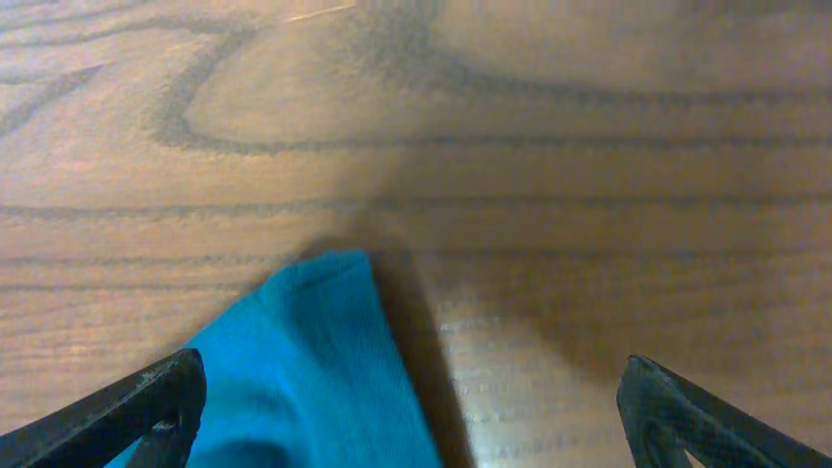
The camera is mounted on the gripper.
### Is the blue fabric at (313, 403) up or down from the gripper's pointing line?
down

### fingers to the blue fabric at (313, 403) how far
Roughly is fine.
50 mm

